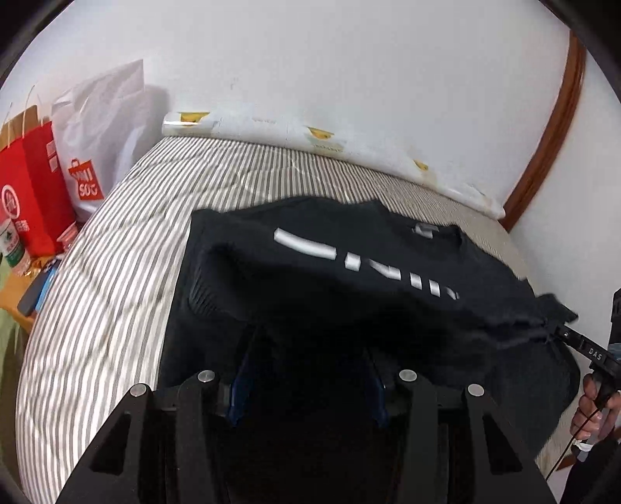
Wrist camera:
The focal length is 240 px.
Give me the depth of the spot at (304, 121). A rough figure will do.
16 in
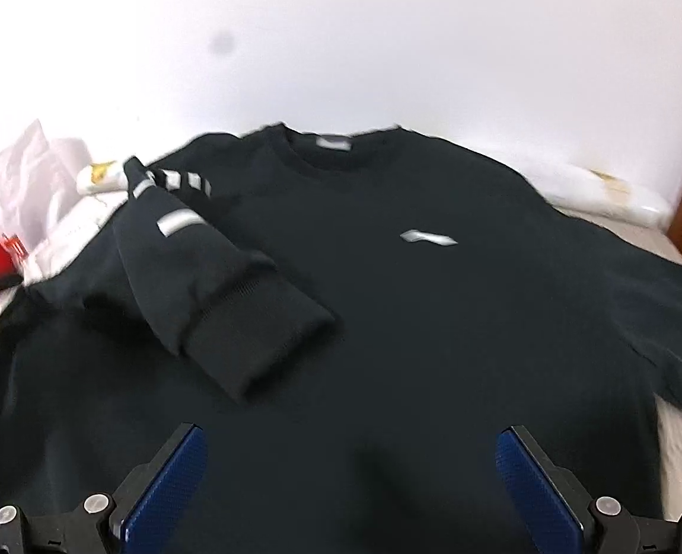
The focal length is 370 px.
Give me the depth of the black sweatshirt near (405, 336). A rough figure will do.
9 in
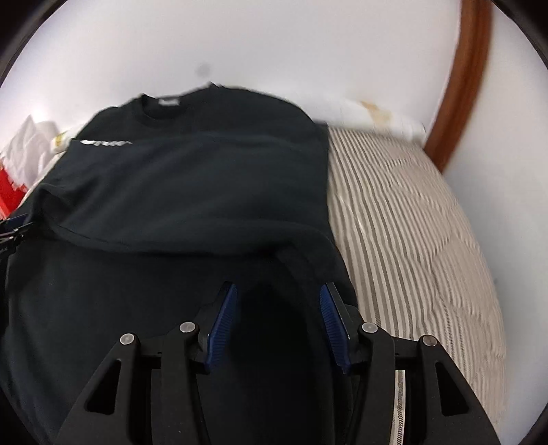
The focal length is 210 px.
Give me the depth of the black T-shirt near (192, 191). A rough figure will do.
7 in
